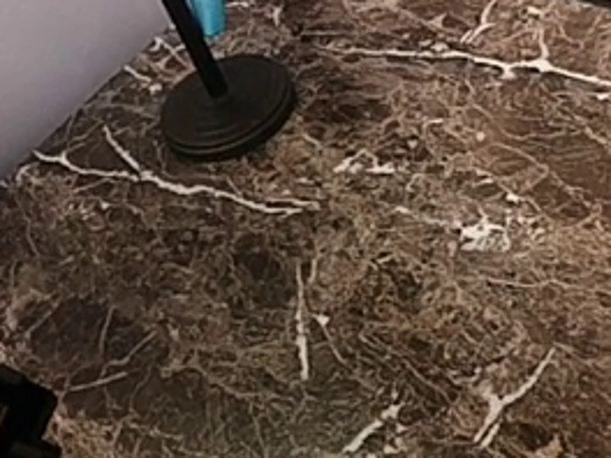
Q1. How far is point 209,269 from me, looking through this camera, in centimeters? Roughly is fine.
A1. 53 centimeters

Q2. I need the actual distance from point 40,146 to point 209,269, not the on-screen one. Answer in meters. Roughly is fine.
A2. 0.25 meters

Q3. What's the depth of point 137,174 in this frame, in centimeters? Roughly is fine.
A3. 62 centimeters

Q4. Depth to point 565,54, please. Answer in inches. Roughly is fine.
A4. 22 inches

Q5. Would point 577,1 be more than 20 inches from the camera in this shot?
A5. Yes

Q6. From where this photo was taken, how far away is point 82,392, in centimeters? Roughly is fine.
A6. 50 centimeters

